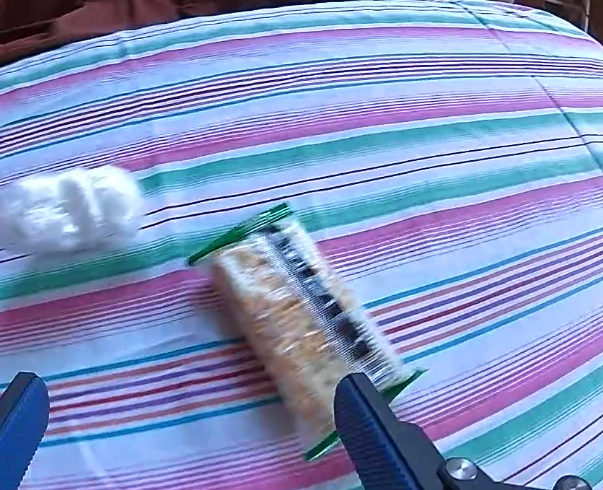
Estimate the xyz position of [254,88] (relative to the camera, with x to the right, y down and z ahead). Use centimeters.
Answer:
(-2.7, -10.3, 28.0)

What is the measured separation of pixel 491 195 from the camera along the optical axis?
0.844 ft

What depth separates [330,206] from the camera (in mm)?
236

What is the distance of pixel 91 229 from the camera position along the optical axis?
0.18m

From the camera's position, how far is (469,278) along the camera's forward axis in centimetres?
22.4

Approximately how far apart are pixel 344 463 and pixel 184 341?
88mm

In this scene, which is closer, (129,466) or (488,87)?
(129,466)

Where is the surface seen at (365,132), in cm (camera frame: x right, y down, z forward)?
(4.2, -6.9, 27.0)

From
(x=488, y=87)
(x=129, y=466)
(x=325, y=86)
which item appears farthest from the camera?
(x=488, y=87)

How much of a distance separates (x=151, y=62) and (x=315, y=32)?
13.1 centimetres

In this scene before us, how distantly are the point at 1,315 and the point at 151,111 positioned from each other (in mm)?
155

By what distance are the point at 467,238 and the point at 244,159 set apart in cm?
13.4

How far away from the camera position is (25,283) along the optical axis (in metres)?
0.19

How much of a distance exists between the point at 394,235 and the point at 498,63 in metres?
0.23

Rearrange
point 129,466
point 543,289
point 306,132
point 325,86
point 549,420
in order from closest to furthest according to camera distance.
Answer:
point 129,466, point 549,420, point 543,289, point 306,132, point 325,86

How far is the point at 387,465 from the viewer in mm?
85

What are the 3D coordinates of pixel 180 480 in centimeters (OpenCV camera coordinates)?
(-4.4, 9.5, 15.5)

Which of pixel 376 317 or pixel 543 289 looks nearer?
pixel 376 317

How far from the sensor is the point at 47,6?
355 millimetres

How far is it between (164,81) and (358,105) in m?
0.13

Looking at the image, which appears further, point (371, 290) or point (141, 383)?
point (371, 290)

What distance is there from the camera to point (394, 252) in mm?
226

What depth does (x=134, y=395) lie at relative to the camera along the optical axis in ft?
0.56
